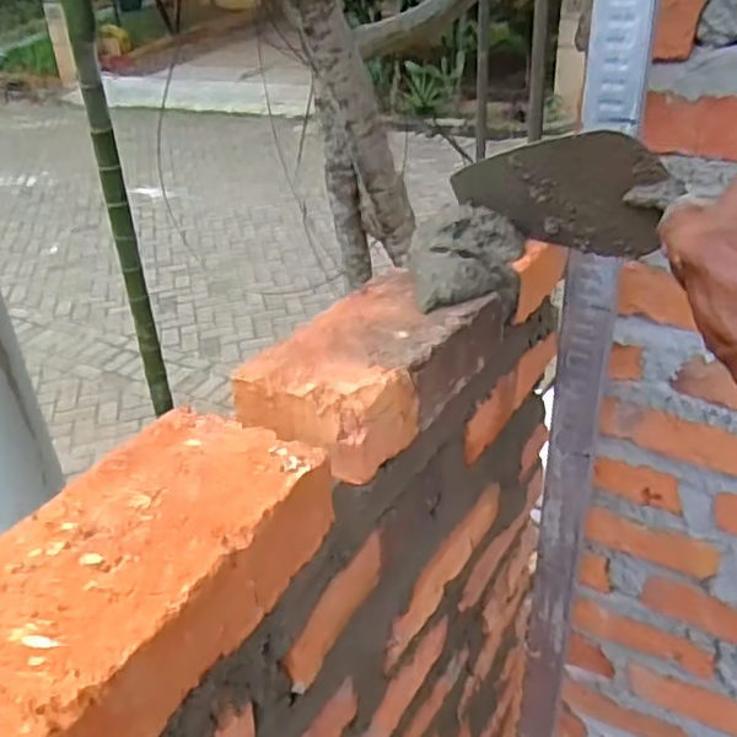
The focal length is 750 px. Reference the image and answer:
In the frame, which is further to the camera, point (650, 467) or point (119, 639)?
point (650, 467)

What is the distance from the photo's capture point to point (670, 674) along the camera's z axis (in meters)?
0.730

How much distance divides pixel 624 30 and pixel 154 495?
37.5cm

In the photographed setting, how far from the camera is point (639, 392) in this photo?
0.600m

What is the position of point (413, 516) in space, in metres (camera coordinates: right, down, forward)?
(0.024, 0.080, 0.406)

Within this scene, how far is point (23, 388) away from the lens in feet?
6.090

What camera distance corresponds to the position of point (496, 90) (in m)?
1.292

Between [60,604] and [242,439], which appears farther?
[242,439]

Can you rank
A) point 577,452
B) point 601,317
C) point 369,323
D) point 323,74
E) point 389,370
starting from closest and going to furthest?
1. point 389,370
2. point 369,323
3. point 601,317
4. point 577,452
5. point 323,74

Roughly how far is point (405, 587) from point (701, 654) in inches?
16.85

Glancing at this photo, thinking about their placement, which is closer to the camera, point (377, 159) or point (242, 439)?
point (242, 439)

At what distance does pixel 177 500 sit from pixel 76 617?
5.7 centimetres

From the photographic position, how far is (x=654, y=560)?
680 millimetres

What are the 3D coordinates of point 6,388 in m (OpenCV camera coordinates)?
(-0.866, 0.049, 1.806)

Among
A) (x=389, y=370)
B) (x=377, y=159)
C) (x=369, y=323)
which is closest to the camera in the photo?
(x=389, y=370)

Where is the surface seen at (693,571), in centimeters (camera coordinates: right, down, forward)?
(28.5, 17.8, 66.2)

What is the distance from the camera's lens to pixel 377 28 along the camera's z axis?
4.952 feet

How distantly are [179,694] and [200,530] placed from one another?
0.179ft

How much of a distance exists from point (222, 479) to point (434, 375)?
0.130 metres

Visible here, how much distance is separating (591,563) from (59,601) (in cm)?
57.6

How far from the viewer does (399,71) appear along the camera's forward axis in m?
1.623

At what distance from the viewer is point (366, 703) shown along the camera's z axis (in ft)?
1.333

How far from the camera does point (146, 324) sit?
6.511 ft
